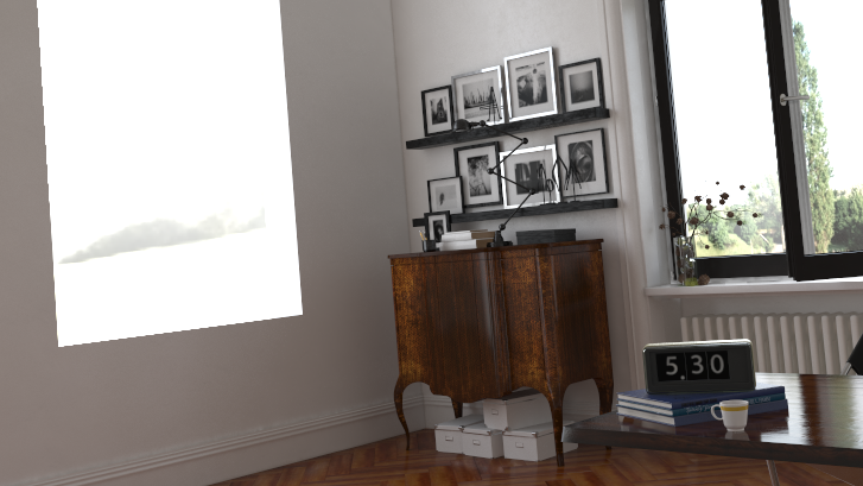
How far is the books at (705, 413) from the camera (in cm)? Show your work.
Opposite edges: (617, 408), (785, 410)
Actual size ~ 44.1 cm
Size in pixels = sqrt((785 - 617)**2 + (410 - 408)**2) = 168 px
Focal length ~ 1050 px
Depth = focal length * actual size / size in pixels = 1050 * 44.1 / 168 = 275.6 cm
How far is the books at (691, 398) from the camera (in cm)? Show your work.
Opposite edges: (618, 403), (785, 398)
Actual size ~ 43.8 cm
Size in pixels = sqrt((785 - 618)**2 + (403 - 398)**2) = 167 px
Depth = focal length * actual size / size in pixels = 1050 * 43.8 / 167 = 275.4 cm
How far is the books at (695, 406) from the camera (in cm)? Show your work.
Opposite edges: (618, 404), (786, 401)
Actual size ~ 44.1 cm
Size in pixels = sqrt((786 - 618)**2 + (404 - 401)**2) = 168 px
Depth = focal length * actual size / size in pixels = 1050 * 44.1 / 168 = 275.6 cm
